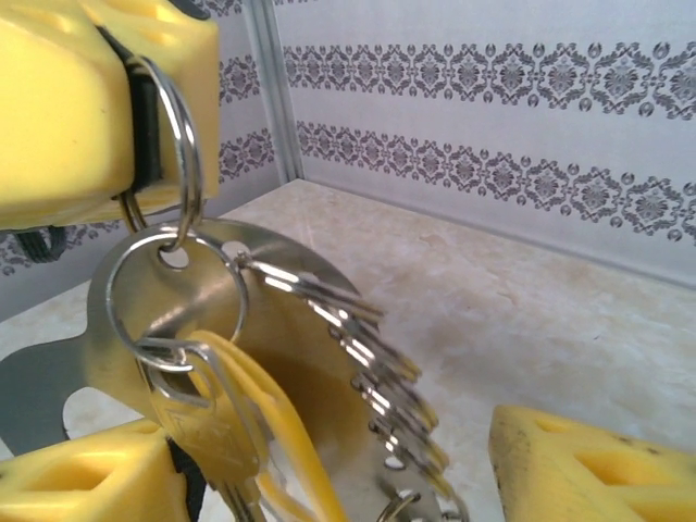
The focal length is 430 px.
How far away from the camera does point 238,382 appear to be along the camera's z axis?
2.62 inches

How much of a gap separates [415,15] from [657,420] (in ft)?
1.768

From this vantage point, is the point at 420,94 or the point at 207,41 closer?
the point at 207,41

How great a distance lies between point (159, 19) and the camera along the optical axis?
73 millimetres

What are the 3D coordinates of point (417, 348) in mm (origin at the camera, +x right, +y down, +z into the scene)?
(71, 85, 440)

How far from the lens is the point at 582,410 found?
1.175 feet

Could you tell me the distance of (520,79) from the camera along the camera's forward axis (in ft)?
1.696

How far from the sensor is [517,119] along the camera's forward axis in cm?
54.2

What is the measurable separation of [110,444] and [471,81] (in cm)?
59.6

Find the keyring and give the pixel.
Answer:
(218, 283)

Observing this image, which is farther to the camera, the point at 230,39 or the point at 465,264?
the point at 230,39

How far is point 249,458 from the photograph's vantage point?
0.070 m

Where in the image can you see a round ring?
[179, 294]

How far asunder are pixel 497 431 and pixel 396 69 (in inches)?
24.90

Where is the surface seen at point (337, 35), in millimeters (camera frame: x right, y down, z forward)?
(-17, -365, 674)

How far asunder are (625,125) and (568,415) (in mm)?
322

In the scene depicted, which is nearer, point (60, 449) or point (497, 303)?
point (60, 449)

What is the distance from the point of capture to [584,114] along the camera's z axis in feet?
1.597

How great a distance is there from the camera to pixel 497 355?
1.379 feet

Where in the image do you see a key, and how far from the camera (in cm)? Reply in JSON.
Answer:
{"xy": [208, 435], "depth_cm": 7.1}
